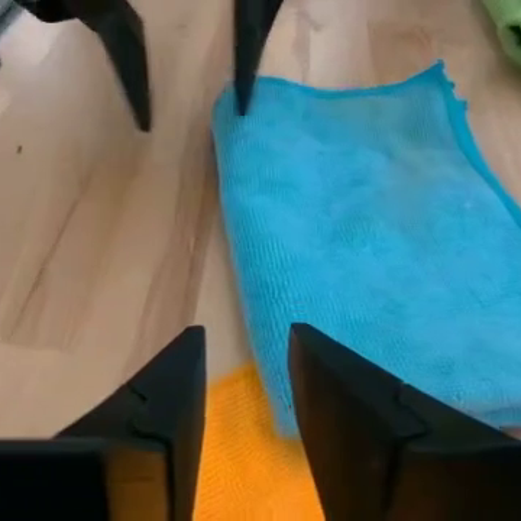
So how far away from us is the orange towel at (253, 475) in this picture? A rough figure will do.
About 16 cm from the camera.

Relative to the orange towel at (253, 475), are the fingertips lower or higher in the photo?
In the photo, the fingertips appear higher than the orange towel at (253, 475).

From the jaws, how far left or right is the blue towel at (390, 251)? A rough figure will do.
8 cm to the right or so.

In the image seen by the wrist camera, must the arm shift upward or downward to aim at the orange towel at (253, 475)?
It's down.

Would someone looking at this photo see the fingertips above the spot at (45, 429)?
Yes.

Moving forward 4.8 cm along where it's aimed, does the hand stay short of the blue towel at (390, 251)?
Yes

